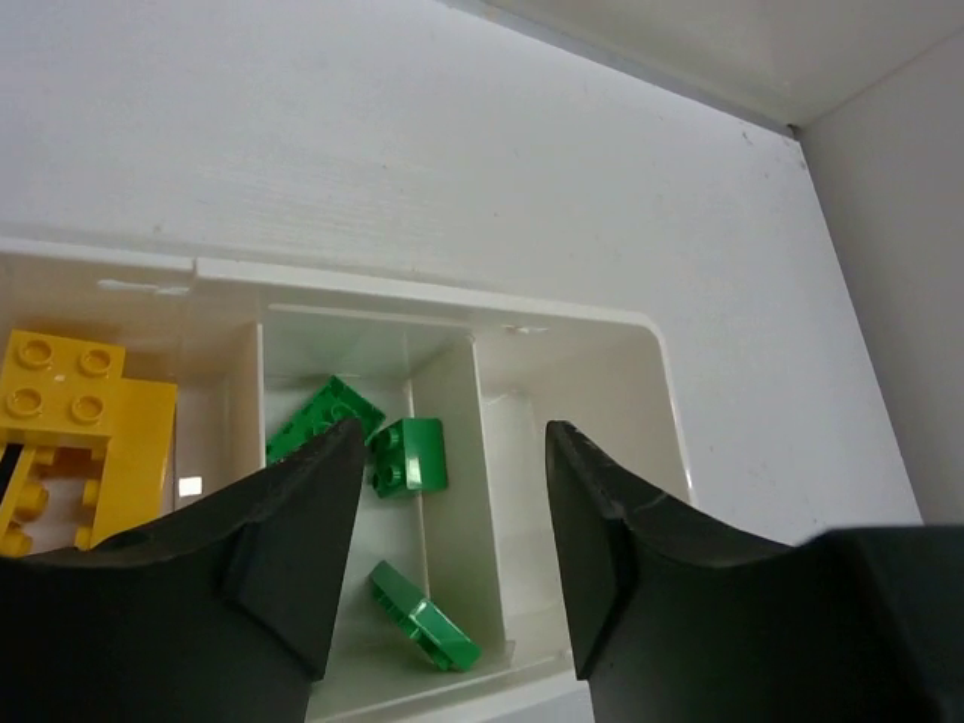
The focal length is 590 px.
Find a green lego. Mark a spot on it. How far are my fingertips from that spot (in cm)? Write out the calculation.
Where the fingertips would meet: pixel (462, 434), depth ≈ 14.9 cm
Green lego: pixel (449, 648), depth ≈ 20.5 cm
Ahead = object depth − fingertip depth = 20.5 − 14.9 = 5.6 cm
Right of the fingertips ≈ -0.7 cm
Down from the fingertips ≈ 8.1 cm
Straight-line distance = √(ahead² + right² + down²) = √(5.6² + (-0.7)² + 8.1²) = 9.9 cm
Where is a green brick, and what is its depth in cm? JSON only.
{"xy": [336, 402], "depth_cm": 25.7}
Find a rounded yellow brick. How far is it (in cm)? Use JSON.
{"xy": [24, 402], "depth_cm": 17.6}
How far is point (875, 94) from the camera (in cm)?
62.2
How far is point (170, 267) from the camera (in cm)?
17.1
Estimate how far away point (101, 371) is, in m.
0.188
